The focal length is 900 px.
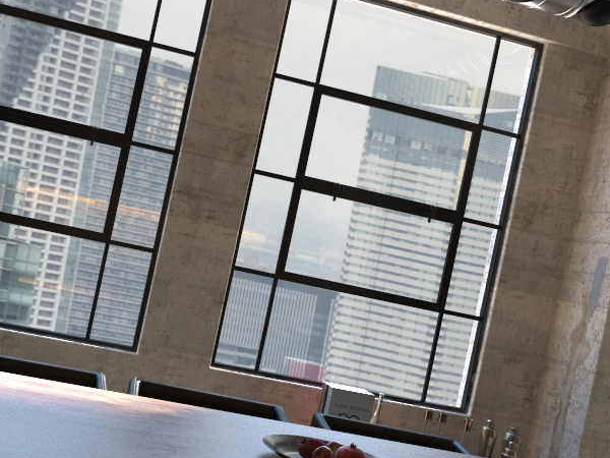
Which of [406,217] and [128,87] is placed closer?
[128,87]

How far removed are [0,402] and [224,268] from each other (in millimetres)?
2859

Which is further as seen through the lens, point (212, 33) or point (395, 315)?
point (395, 315)

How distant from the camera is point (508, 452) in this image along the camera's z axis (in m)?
5.55

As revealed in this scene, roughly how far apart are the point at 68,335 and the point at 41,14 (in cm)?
195

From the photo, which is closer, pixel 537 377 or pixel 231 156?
pixel 231 156

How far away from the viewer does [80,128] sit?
5422 mm

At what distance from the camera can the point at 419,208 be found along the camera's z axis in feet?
19.7

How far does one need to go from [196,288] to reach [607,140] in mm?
2844

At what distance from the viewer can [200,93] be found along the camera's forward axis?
5548 mm

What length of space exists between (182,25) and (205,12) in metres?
0.17

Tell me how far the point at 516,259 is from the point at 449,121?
1.02m

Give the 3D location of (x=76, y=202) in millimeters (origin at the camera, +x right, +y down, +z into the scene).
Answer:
(-1397, -165, 5434)

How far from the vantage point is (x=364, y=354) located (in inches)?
234

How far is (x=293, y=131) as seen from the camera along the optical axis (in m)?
5.78

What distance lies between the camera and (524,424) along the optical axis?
6160mm

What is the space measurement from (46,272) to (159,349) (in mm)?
838

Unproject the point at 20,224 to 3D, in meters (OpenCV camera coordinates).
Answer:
(-1.72, -0.03, 5.34)

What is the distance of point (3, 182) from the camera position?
17.5 feet

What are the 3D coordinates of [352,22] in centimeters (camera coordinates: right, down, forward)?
(30, -133, 586)

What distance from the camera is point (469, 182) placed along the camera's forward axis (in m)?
6.09
